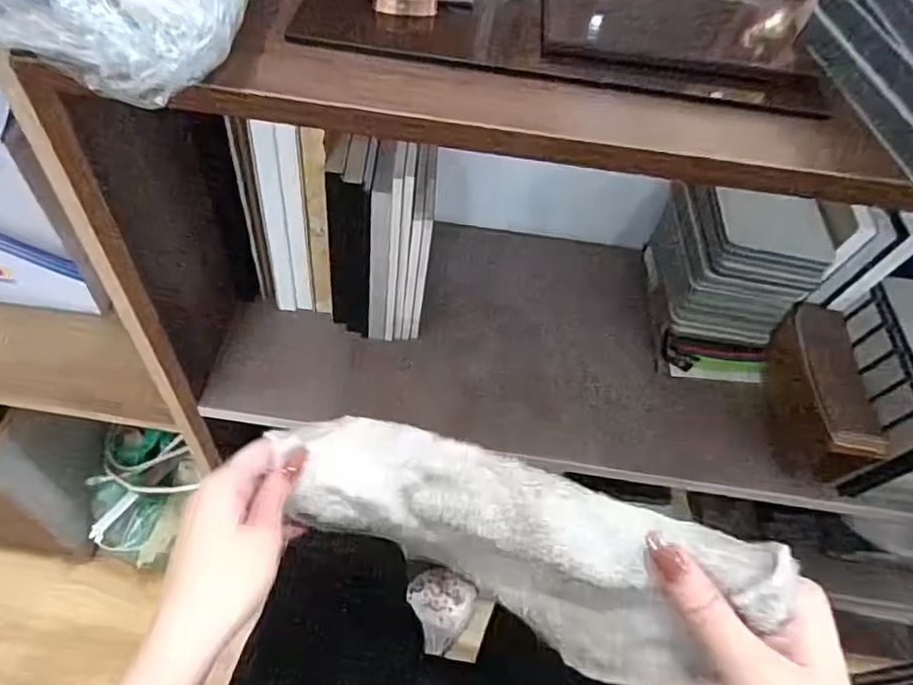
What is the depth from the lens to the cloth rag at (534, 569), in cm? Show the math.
Edges: (269, 435), (793, 605)
Actual span across the view ~ 30.4 cm
Span in pixels = sqrt((793 - 269)**2 + (605 - 435)**2) = 551 px
Focal length ~ 620 px
Distance = focal length * actual span / span in pixels = 620 * 30.4 / 551 = 34.2 cm
